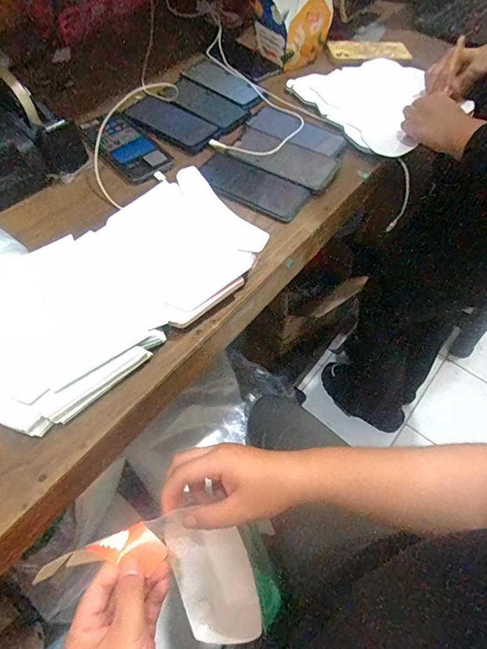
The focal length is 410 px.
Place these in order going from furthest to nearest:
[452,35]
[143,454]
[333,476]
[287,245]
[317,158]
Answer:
[452,35] → [143,454] → [317,158] → [287,245] → [333,476]

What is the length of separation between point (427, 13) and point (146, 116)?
2.860 ft

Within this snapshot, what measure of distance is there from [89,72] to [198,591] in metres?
0.832

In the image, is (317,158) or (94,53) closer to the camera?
(317,158)

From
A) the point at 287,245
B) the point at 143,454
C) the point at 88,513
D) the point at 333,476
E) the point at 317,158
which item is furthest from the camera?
the point at 143,454

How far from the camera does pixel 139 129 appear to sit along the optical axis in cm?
64.9

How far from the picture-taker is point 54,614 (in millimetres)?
695

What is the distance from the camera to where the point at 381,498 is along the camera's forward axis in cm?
35.6

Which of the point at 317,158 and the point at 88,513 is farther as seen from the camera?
the point at 88,513

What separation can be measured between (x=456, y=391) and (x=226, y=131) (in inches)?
40.15

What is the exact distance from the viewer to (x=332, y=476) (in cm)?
36.0

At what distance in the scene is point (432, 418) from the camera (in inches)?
47.70

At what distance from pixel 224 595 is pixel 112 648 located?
0.229 metres

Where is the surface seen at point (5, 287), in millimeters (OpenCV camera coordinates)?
(-263, -41, 458)

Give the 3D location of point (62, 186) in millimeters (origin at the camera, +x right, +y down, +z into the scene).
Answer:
(-252, -194, 578)

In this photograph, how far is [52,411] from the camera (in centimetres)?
37.4

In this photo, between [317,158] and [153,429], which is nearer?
[317,158]

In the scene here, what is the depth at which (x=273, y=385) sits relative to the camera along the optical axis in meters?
0.967

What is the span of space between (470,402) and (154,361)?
3.668ft

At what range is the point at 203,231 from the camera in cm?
50.0

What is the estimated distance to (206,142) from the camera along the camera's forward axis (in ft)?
2.082

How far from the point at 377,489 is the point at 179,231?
1.163ft

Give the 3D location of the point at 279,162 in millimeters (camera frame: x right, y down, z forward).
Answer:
(53, -239, 611)
